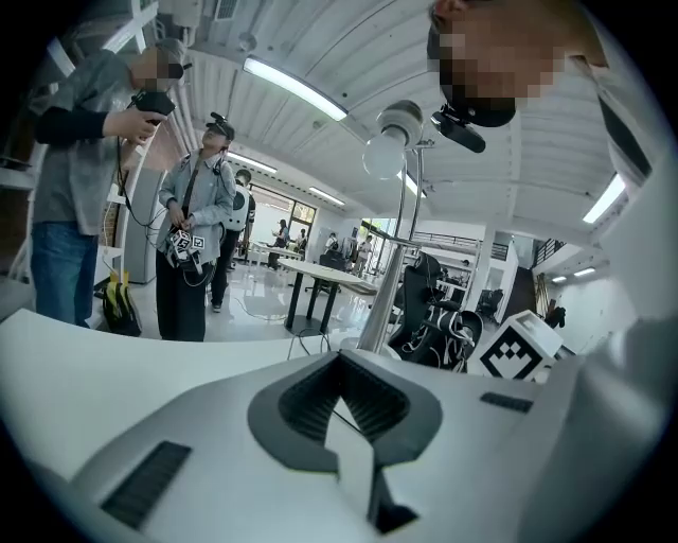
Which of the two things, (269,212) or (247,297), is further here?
(269,212)

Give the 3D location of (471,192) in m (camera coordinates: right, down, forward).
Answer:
(2.661, -1.627, 2.482)

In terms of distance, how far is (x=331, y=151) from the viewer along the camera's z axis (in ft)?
8.72

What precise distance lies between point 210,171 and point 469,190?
3920mm

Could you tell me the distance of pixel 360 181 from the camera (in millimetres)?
3646

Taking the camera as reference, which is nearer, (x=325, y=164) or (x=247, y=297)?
(x=247, y=297)

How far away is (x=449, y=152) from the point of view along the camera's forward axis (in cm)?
178.7

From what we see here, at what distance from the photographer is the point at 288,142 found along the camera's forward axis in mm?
2549

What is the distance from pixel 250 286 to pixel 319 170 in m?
3.11

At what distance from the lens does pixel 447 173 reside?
2.29 metres

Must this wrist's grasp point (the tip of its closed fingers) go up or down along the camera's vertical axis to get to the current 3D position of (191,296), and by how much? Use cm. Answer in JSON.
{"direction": "down", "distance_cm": 9.4}

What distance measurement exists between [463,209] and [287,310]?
4.56m

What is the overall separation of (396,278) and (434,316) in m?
0.79

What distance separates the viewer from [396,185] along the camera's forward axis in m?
3.29

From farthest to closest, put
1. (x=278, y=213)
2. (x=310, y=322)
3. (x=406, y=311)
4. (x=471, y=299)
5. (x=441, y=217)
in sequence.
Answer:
(x=278, y=213) → (x=441, y=217) → (x=471, y=299) → (x=310, y=322) → (x=406, y=311)

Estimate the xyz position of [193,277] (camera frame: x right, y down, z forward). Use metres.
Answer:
(-0.890, 0.025, 0.775)

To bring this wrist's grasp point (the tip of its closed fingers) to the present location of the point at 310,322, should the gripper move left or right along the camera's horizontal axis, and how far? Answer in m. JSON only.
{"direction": "left", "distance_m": 0.386}

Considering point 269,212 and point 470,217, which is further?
point 269,212

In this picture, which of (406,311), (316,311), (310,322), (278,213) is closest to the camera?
(406,311)

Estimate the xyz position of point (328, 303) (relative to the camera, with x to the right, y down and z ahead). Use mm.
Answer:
(-123, 350, 1802)

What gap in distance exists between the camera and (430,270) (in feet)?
3.87

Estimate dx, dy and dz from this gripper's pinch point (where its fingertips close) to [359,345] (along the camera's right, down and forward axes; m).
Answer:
(0.030, 0.085, 0.181)

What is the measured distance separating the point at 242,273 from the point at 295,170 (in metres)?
2.77

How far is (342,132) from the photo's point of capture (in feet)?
6.78

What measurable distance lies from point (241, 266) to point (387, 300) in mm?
4658

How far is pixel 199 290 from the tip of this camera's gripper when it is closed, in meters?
1.16

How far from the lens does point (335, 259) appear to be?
3019 millimetres
